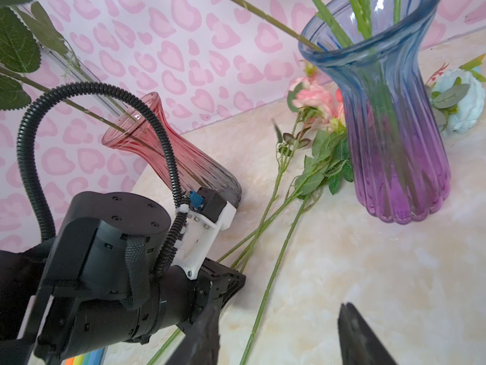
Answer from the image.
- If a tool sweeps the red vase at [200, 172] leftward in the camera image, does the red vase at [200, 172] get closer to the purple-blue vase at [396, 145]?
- No.
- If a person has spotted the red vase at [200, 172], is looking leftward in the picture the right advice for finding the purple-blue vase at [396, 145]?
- No.
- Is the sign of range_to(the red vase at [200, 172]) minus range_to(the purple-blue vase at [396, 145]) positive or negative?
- Positive.
